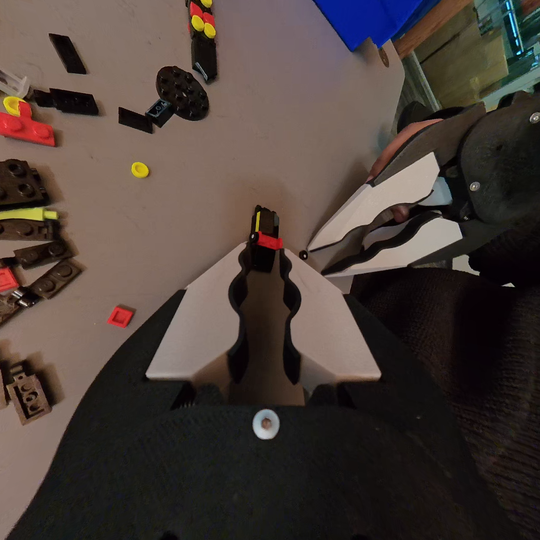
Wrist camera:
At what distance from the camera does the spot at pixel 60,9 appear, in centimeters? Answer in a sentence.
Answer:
Relative to the camera, the spot at pixel 60,9 sits at a depth of 11.3 cm.
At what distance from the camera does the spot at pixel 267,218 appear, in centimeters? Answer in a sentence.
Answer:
Relative to the camera, the spot at pixel 267,218 sits at a depth of 15.7 cm.
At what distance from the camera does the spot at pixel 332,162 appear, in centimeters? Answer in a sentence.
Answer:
Relative to the camera, the spot at pixel 332,162 sits at a depth of 23.7 cm.
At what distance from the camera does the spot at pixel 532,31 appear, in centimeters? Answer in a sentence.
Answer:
Relative to the camera, the spot at pixel 532,31 sits at a depth of 333.8 cm.
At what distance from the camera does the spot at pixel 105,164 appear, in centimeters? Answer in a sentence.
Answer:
Relative to the camera, the spot at pixel 105,164 sits at a depth of 11.5 cm.
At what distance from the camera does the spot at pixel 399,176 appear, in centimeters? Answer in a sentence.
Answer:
Relative to the camera, the spot at pixel 399,176 sits at a depth of 15.2 cm.
